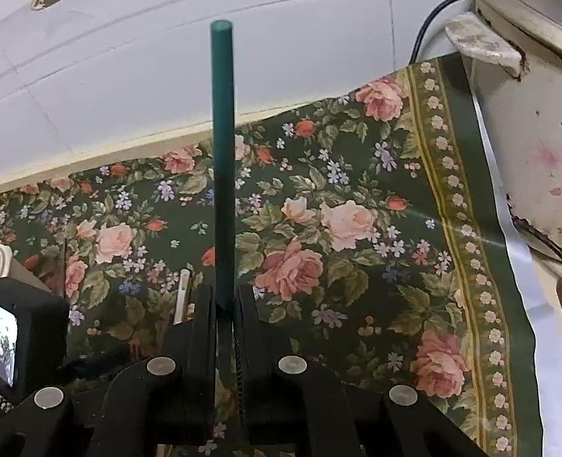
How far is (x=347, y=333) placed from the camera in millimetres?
277

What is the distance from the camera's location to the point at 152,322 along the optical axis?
0.316m

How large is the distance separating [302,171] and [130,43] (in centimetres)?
23.6

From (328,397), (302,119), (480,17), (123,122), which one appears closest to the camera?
(328,397)

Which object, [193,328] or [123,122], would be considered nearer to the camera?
[193,328]

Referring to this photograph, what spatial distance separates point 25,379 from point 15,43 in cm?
37.5

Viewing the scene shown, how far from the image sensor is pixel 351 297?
0.297 metres

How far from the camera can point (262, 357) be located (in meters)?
0.084

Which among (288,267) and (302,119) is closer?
(288,267)

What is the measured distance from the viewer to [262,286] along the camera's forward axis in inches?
12.62

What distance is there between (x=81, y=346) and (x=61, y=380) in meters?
0.167

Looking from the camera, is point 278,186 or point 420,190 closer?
point 420,190

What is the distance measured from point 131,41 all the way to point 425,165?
0.322 metres

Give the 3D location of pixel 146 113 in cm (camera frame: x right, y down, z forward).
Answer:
(-16.2, -14.1, 39.7)

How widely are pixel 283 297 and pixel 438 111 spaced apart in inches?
8.38

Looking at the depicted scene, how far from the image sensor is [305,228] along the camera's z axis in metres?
0.352

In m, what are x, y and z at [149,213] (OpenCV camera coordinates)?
(-0.154, -0.017, 0.399)

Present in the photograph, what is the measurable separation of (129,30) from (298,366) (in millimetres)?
367

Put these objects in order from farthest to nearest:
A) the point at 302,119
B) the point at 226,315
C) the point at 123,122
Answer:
1. the point at 123,122
2. the point at 302,119
3. the point at 226,315

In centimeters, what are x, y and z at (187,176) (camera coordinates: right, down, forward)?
(-11.2, -6.2, 41.3)

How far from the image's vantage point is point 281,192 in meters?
0.384

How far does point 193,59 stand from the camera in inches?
13.62

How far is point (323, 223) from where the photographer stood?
35.2 centimetres
